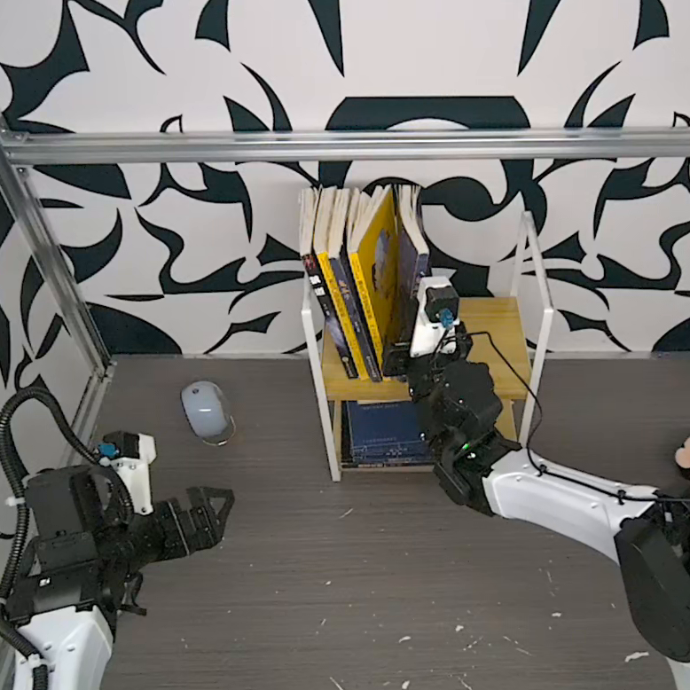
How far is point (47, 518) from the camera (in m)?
0.606
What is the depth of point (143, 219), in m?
1.064
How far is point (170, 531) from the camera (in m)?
0.715
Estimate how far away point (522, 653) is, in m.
0.893
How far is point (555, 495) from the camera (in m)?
0.635
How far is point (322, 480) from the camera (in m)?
1.066
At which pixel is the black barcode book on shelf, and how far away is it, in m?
(315, 267), 0.783 m
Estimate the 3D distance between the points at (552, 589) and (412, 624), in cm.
20.7
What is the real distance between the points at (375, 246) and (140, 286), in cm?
52.9
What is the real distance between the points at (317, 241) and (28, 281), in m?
0.550
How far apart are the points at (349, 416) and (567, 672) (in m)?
0.484
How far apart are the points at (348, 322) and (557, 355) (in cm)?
57.4
